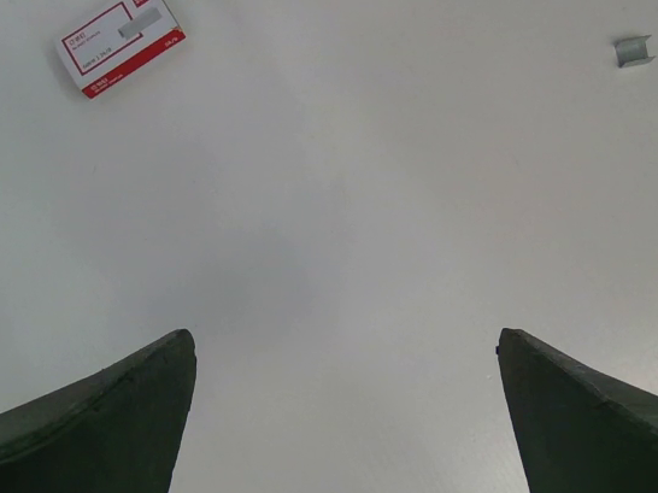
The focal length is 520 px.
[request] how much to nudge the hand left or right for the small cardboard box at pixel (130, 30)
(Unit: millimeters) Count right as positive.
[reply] -126
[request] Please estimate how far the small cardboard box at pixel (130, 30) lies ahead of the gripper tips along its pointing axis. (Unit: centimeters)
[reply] 22.1
